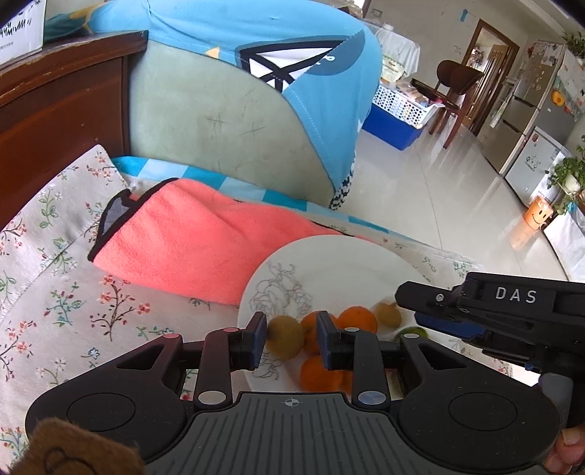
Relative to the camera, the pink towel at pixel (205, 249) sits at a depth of 21.6 centimetres.
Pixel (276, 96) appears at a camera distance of 26.5 centimetres.
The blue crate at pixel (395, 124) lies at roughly 144.6 centimetres from the camera.
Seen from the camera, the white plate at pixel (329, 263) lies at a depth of 25.0 centimetres.
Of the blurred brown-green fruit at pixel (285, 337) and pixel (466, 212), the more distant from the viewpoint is pixel (466, 212).
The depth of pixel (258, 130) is 30.0 centimetres.
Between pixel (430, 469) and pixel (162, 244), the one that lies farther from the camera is pixel (162, 244).
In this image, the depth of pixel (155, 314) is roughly 18.8 centimetres.
